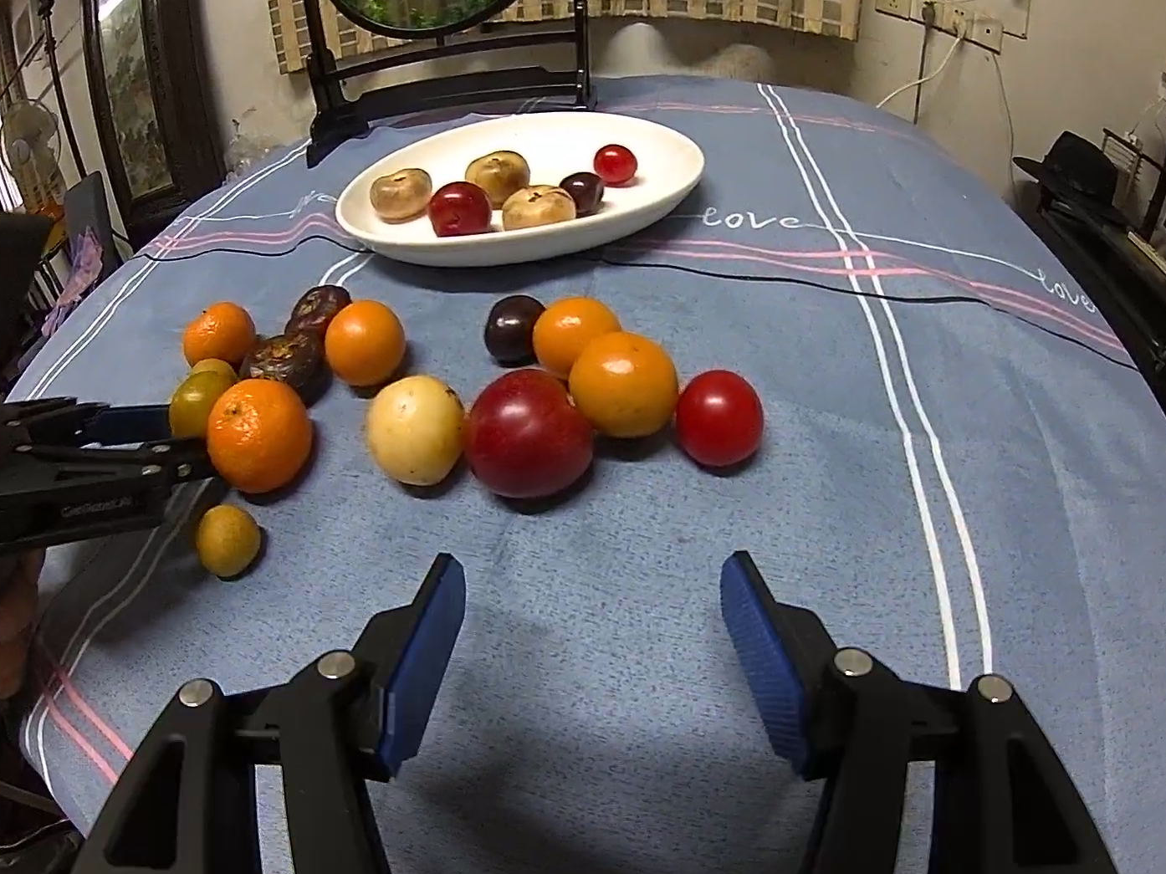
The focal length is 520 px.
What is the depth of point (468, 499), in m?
0.175
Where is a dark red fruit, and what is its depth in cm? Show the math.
Pixel: (717, 420)
Edges: (719, 370), (719, 467)
Size in pixels = 467 − 370 = 97 px
Physical size ≈ 3.3 cm
Distance = focal length × physical size / size in pixels = 520 × 3.3 / 97 = 17.7 cm
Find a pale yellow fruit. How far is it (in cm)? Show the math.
Pixel: (415, 420)
Edges: (414, 375), (414, 485)
Size in pixels = 485 − 375 = 110 px
Physical size ≈ 3.7 cm
Distance = focal length × physical size / size in pixels = 520 × 3.7 / 110 = 17.5 cm
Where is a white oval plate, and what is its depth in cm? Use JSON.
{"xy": [559, 145], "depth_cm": 39.5}
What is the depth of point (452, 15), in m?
0.439
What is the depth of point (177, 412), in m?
0.175
